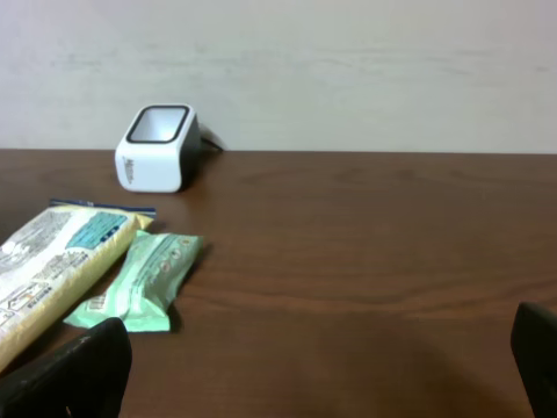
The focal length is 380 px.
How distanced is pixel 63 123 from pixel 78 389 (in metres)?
0.661

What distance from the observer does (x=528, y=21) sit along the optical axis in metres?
0.457

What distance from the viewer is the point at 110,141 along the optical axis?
63.9 centimetres

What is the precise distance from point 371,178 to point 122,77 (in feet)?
1.311

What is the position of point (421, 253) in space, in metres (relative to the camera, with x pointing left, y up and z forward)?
(-0.142, -0.044, 0.360)

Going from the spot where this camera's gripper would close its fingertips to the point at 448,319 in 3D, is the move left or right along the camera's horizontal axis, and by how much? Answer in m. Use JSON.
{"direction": "right", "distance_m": 0.127}

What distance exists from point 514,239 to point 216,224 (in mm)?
320

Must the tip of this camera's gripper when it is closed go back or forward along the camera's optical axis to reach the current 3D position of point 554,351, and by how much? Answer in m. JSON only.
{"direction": "back", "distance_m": 0.020}

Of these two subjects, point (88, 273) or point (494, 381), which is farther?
point (88, 273)

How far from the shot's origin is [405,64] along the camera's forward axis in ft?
1.664

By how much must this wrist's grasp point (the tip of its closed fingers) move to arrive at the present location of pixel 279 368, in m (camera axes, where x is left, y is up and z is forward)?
(0.007, -0.078, 0.172)

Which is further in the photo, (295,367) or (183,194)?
(183,194)

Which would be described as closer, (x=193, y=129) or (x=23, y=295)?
(x=23, y=295)

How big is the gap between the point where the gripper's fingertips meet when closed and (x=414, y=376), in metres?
0.193

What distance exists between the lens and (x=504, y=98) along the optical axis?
507mm

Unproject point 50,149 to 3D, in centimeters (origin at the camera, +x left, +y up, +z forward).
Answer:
(38.5, 10.2, 67.0)

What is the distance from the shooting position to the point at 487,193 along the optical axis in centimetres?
45.0

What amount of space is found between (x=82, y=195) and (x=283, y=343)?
366 millimetres

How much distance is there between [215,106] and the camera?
580 millimetres

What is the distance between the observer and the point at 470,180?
483 mm

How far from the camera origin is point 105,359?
88 millimetres

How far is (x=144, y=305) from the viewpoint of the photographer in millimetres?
293

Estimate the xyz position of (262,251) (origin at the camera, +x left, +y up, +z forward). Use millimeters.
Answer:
(15, -43, 384)

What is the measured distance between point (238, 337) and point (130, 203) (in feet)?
0.879

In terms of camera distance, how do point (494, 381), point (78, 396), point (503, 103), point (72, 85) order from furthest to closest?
point (72, 85)
point (503, 103)
point (494, 381)
point (78, 396)

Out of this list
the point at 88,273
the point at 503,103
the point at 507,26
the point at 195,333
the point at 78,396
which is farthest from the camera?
the point at 503,103

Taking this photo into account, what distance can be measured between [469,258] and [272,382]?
221 mm
